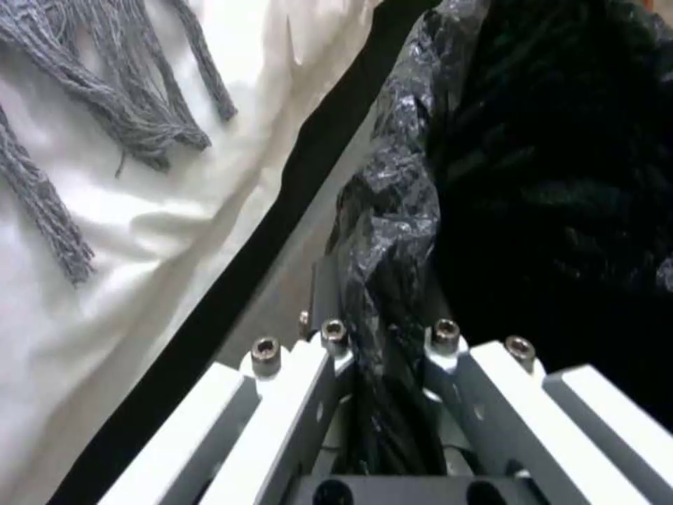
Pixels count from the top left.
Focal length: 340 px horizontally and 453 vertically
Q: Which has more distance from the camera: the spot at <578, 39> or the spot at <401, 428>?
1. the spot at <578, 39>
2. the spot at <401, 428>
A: 1
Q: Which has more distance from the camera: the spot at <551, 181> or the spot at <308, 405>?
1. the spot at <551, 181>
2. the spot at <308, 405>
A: 1
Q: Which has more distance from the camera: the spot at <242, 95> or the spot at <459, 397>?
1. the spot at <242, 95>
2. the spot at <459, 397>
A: 1
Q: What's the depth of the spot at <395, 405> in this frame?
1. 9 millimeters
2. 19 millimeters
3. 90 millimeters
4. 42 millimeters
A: 3
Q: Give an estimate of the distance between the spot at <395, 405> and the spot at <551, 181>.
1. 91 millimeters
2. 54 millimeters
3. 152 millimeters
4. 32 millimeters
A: 3
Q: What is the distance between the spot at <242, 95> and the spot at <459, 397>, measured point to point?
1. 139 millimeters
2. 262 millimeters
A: 2
